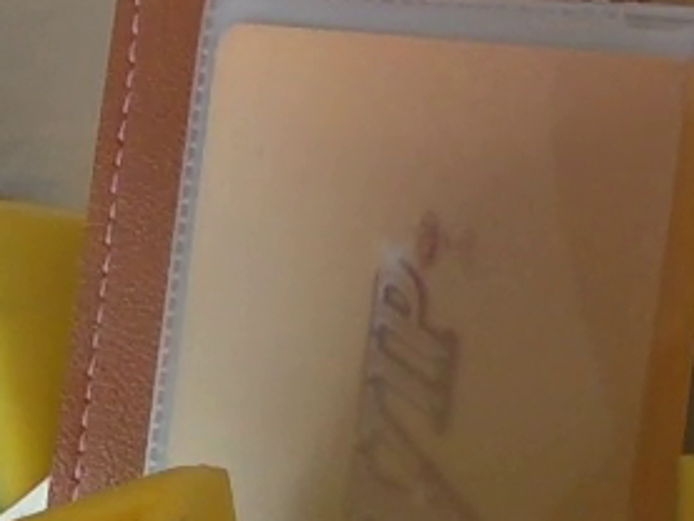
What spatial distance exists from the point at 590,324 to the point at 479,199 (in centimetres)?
1.5

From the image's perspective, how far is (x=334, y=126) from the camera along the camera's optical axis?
0.100 m

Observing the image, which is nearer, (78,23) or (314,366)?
(314,366)

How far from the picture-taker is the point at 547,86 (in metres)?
0.090

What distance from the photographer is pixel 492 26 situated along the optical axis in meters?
0.093

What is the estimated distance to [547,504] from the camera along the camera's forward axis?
9.3cm

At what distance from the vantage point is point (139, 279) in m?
0.113

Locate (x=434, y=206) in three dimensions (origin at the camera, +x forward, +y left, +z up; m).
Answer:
(0.096, -0.009, 0.005)

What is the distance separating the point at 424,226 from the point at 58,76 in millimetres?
87

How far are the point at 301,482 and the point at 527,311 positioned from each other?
0.099 ft

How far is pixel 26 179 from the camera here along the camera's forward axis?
0.549 feet

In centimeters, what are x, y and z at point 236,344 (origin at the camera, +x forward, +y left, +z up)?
(10.7, 1.1, -0.9)

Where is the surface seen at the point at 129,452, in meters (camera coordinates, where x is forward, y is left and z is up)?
(0.113, 0.024, -0.021)

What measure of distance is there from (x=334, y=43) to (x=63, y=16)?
0.245 feet

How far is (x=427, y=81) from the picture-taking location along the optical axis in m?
0.096

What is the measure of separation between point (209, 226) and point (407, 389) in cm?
2.8

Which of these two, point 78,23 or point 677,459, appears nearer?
point 677,459

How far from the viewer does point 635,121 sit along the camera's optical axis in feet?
0.283

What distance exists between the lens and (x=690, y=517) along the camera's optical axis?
85 mm

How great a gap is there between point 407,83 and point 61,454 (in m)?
0.058
